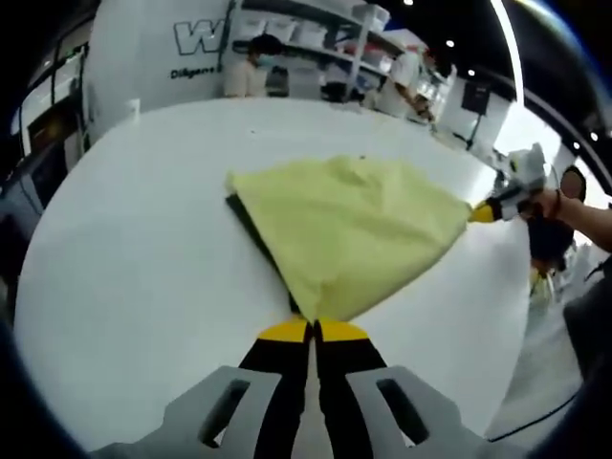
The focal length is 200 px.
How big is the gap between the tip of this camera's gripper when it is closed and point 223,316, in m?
0.06

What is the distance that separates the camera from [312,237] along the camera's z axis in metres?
0.18

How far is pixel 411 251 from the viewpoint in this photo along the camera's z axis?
0.621 feet

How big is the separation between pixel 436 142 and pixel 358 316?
116.0cm

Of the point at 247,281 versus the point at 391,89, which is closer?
the point at 247,281

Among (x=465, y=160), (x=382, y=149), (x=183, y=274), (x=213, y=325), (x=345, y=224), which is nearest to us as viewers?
(x=213, y=325)

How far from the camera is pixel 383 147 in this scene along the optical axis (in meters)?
0.49

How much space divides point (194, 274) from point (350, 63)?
2875 millimetres

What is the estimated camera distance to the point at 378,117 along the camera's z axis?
974 millimetres

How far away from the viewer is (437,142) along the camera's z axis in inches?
36.01

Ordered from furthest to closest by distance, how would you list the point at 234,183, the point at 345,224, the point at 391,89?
the point at 391,89, the point at 234,183, the point at 345,224

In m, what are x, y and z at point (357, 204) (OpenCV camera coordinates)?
(0.053, -0.029, 0.224)

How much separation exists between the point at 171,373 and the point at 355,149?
1.550 feet

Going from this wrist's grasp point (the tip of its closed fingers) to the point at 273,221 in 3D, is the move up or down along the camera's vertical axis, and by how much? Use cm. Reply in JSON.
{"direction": "up", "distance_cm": 5.8}

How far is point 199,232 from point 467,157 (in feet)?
4.83

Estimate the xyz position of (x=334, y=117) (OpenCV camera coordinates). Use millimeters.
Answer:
(90, -420, 673)

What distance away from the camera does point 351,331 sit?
9.7cm

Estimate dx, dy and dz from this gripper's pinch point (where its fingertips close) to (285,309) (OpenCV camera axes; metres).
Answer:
(-0.015, 0.007, 0.014)

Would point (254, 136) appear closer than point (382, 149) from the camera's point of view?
Yes

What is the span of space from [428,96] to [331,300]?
4.54 meters

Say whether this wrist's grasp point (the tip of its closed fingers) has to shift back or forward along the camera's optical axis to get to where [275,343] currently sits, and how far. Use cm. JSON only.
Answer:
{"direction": "back", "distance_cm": 4.0}

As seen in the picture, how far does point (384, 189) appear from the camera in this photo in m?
0.26

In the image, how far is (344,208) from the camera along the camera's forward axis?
213mm

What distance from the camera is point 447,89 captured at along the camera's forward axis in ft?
9.60

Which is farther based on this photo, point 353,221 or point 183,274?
point 353,221

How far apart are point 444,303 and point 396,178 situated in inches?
8.42

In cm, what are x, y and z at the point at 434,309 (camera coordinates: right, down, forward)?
(11.9, 7.6, 15.7)
